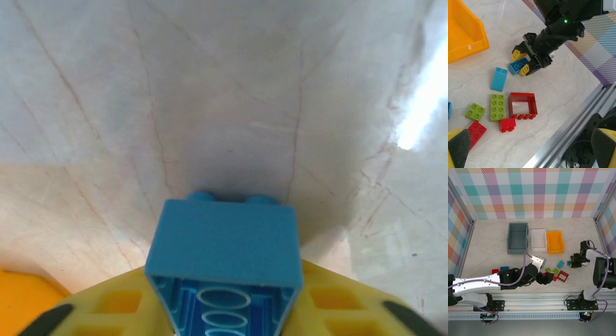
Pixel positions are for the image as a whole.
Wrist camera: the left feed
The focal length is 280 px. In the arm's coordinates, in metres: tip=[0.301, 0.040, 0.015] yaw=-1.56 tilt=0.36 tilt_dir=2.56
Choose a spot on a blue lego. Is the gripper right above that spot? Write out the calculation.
Blue lego: at (224, 246)
Spot straight below the gripper: (225, 272)
Offset right in the picture ≈ 0.002 m
Offset up in the picture ≈ 0.039 m
Picture right, in the arm's axes = (cos(yaw), sin(yaw)) = (cos(-1.56), sin(-1.56)) = (0.011, -1.000)
Picture up, in the arm's axes = (-sin(yaw), cos(yaw)) = (1.000, 0.011)
Move = offset right × picture right + offset up × picture up = 0.002 × (0.011, -1.000) + 0.039 × (1.000, 0.011) = (0.039, -0.002) m
Target = tip + move = (0.301, 0.040) + (0.039, -0.002) = (0.340, 0.038) m
Distance to move = √(0.039² + (-0.002)²) = 0.039 m
Lined up (within 0.02 m)? 0.039 ≥ 0.02, so no
